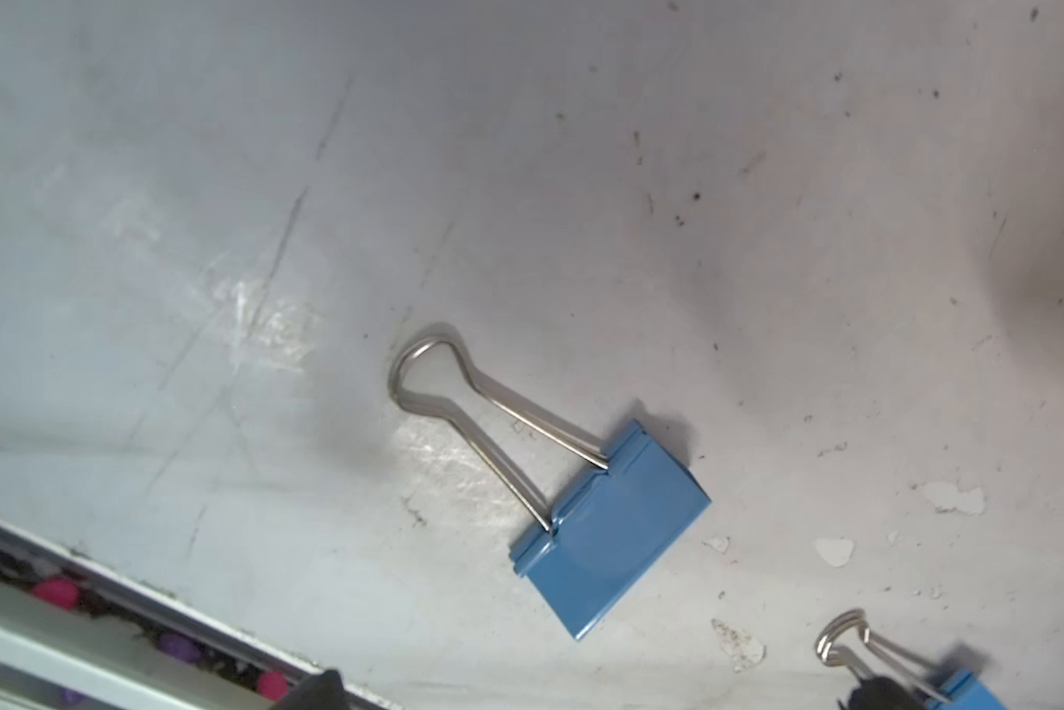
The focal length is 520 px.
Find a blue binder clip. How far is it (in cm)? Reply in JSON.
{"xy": [588, 546], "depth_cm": 14.4}
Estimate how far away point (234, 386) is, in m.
0.116
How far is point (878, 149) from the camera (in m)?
0.131
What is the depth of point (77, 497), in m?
0.117
